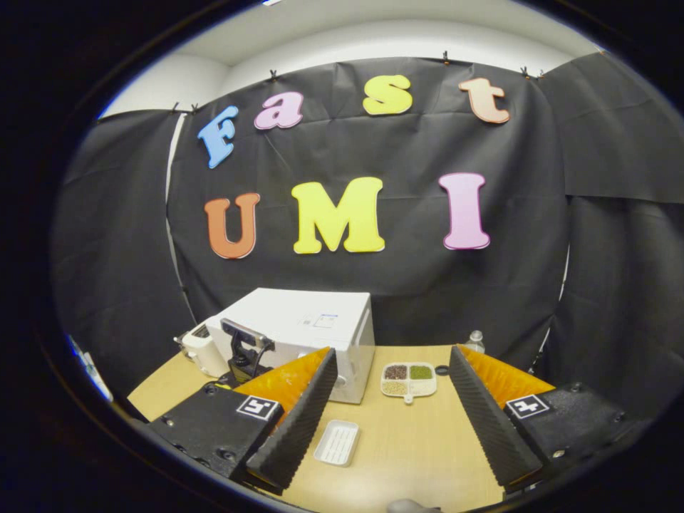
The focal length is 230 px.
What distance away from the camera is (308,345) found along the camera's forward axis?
17.37 inches

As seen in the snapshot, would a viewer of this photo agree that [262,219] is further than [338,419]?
Yes

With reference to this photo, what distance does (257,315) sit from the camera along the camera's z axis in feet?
1.98

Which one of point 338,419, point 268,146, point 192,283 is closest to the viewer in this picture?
point 338,419

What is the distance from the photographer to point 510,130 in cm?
54.5

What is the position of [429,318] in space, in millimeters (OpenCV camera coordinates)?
(330, 274, 798)

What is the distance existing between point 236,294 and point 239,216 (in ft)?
1.37

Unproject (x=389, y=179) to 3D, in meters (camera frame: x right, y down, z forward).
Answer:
(0.159, -0.314, 0.759)

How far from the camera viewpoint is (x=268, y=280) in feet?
3.13

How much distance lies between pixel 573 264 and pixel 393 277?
0.74m

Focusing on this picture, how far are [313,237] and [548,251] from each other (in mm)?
924

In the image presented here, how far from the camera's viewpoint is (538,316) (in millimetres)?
655

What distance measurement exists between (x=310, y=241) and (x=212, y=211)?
1.773 ft

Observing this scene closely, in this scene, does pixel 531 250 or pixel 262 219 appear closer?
pixel 531 250

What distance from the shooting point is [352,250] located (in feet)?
2.75

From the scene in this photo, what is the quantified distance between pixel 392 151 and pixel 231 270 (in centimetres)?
89.9

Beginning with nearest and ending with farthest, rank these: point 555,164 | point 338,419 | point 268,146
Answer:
point 338,419, point 555,164, point 268,146

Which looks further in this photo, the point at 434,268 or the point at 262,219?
the point at 262,219

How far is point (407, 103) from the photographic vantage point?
0.66 meters

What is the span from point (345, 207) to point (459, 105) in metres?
0.65

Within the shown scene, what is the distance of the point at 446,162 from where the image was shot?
680 millimetres

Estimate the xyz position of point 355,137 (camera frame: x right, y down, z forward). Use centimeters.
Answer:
(2.7, -50.6, 75.4)

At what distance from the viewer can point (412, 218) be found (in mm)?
754
